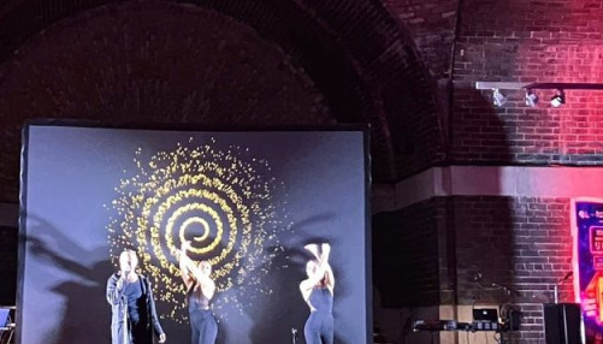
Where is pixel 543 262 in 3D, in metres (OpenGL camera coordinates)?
(3.51, -1.33, -14.48)

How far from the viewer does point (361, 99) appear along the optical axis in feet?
53.4

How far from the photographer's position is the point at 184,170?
46.4 ft

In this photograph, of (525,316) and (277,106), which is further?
(277,106)

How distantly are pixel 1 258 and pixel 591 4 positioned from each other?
34.7 ft

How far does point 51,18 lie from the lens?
16.8 metres

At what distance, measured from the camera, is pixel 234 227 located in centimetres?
1418

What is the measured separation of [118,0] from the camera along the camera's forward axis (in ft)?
56.4

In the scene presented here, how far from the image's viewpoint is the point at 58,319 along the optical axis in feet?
42.2

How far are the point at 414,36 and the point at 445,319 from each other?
4.17 metres

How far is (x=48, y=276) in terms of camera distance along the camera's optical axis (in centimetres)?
1291

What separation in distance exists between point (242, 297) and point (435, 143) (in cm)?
365

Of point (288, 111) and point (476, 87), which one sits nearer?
point (476, 87)

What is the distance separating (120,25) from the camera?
57.0ft

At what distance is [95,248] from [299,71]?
5768 millimetres

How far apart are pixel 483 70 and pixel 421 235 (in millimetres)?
2604

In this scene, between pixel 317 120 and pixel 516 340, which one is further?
pixel 317 120

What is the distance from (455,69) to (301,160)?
265cm

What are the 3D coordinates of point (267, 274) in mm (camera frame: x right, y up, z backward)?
(-487, -1480, -13993)

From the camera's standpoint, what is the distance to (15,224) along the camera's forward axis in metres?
17.2

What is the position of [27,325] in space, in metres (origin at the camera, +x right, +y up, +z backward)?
(-3.62, -2.03, -12.61)
